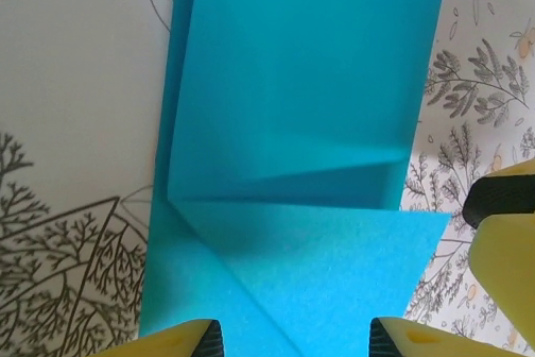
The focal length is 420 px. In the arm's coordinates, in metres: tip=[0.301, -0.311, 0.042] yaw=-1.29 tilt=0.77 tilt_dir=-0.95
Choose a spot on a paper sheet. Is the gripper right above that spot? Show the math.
Paper sheet: at (306, 78)
Going straight down, the gripper lands at: (231, 296)
Offset right in the picture ≈ 0.028 m
Offset up in the picture ≈ 0.057 m
Picture right, in the arm's axes = (cos(yaw), sin(yaw)) = (cos(-1.29), sin(-1.29)) = (0.277, -0.961)
Picture up, in the arm's axes = (-sin(yaw), cos(yaw)) = (0.961, 0.277)
Move = offset right * picture right + offset up * picture up = 0.028 * (0.277, -0.961) + 0.057 * (0.961, 0.277) = (0.063, -0.011) m
Target = tip + move = (0.301, -0.311) + (0.063, -0.011) = (0.364, -0.322) m
Distance to move = sqrt(0.063^2 + (-0.011)^2) = 0.064 m
Lined up (within 0.02 m)? 0.064 >= 0.02, so no
